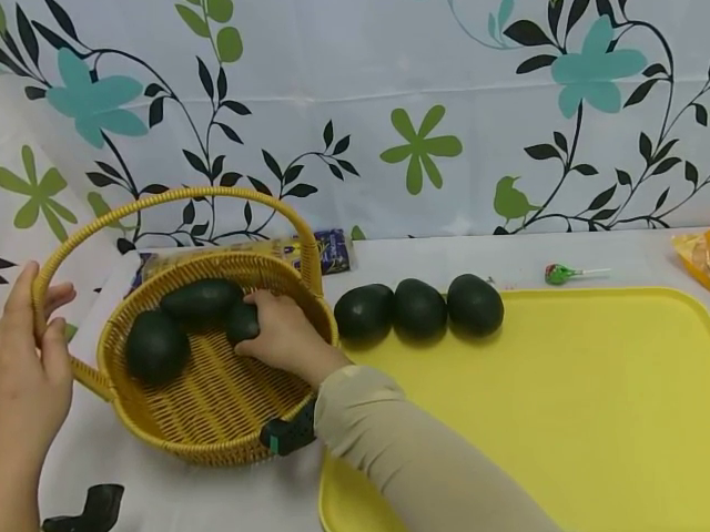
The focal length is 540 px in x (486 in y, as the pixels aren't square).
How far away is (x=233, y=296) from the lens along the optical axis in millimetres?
655

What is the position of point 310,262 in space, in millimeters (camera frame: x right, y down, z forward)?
(-45, -5, 569)

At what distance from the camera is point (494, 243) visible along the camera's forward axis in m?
0.751

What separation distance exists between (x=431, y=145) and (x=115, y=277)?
48.3 cm

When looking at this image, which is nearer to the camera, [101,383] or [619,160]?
[101,383]

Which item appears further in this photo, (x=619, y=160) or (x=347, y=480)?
(x=619, y=160)

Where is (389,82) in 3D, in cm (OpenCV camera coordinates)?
(3.9, -23.1, 58.8)

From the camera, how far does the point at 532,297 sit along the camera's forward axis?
0.646 metres

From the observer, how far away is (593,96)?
0.593 meters

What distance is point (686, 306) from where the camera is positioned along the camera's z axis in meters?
0.611

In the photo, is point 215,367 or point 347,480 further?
point 215,367

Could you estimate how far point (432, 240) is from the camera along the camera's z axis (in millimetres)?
774

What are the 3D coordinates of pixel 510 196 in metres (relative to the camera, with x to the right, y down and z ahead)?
(0.210, -0.105, 0.703)

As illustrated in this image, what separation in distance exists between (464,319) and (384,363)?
105 millimetres

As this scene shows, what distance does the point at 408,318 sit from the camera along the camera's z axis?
619 mm

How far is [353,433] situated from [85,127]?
0.502 m

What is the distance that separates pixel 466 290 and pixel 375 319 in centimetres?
11.1

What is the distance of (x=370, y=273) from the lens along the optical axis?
729mm

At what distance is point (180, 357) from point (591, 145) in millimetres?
565

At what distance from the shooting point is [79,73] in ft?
1.955

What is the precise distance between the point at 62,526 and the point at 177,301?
268mm
